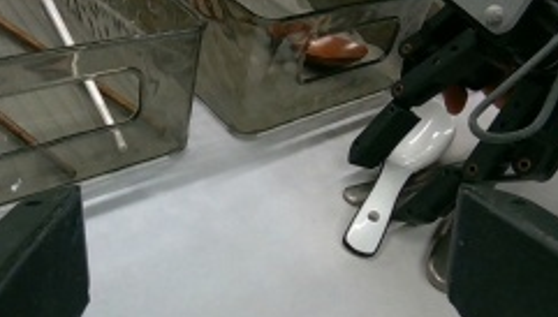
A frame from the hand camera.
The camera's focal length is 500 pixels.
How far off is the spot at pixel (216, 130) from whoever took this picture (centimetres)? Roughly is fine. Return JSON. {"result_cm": 30}
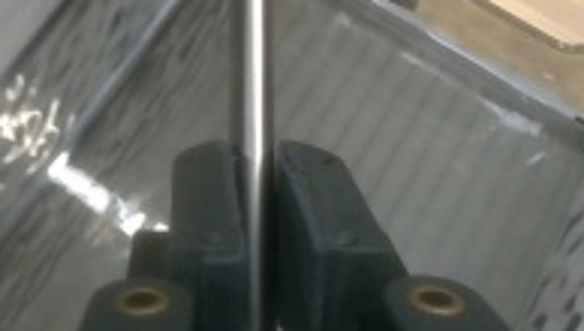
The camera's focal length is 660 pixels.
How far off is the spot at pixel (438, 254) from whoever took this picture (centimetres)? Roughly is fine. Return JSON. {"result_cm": 26}
